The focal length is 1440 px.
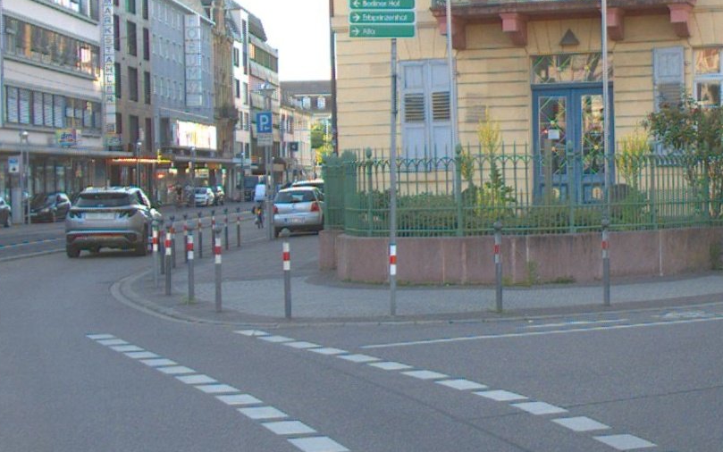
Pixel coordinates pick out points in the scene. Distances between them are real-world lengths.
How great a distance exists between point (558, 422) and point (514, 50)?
60.5 ft

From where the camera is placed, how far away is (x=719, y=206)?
22585 millimetres

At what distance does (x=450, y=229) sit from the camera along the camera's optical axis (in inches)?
811

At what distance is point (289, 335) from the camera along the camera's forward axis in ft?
48.1

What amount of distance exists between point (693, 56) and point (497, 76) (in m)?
3.69

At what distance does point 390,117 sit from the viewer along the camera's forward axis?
27.8m

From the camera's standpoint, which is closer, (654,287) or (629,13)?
(654,287)

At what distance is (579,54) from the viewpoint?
28139 mm

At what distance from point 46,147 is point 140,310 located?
64737 mm

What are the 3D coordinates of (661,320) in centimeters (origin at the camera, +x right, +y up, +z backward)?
(312, -94, -1484)

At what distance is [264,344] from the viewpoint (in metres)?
13.7

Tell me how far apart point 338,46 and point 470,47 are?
2731 mm

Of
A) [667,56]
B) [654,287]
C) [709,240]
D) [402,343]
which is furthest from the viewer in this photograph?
[667,56]

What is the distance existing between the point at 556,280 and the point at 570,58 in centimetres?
970

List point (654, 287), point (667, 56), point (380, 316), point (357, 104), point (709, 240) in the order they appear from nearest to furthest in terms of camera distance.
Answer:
point (380, 316) < point (654, 287) < point (709, 240) < point (667, 56) < point (357, 104)

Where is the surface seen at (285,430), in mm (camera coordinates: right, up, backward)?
(-447, -1171, -8806)

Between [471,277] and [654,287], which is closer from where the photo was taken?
[654,287]

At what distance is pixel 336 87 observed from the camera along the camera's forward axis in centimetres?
2843

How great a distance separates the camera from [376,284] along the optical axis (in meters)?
20.2

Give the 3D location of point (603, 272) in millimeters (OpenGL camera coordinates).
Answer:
(3371, -621, -19947)

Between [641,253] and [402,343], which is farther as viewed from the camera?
[641,253]

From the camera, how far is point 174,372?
1170 centimetres

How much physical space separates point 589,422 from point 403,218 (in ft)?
38.8
